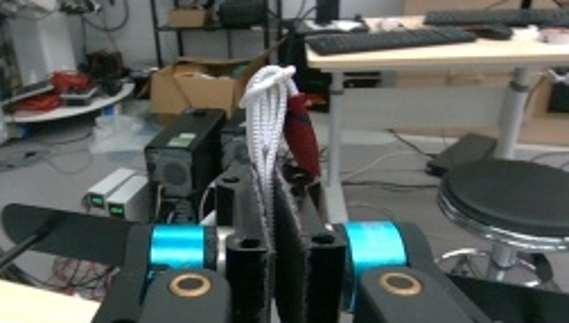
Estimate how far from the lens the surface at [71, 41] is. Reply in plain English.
It's about 2.90 m away.
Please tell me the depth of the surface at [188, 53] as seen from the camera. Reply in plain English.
Approximately 3.20 m.
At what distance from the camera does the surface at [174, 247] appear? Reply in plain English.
It's roughly 0.08 m from the lens.
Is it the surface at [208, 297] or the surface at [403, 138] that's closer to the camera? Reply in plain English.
Should be the surface at [208, 297].
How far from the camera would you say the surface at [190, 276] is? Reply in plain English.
Around 0.07 m.
